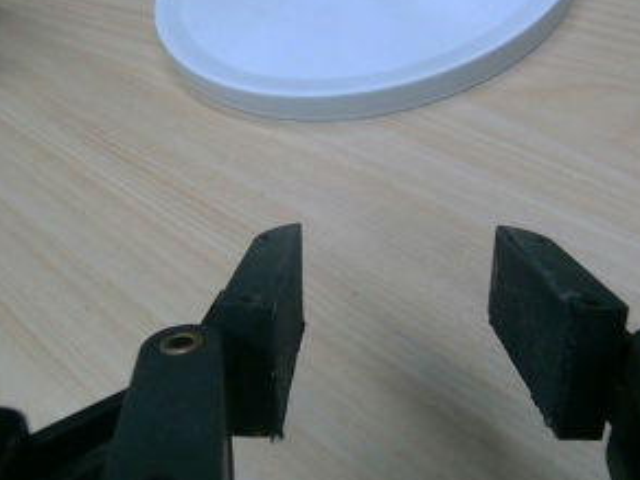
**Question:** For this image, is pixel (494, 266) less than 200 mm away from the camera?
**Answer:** Yep.

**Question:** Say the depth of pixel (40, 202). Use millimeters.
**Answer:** 202 mm.

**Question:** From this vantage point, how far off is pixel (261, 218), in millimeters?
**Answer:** 172 mm.

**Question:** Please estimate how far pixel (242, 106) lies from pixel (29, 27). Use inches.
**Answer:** 6.8 in.

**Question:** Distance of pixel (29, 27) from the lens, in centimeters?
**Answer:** 28.4 cm.

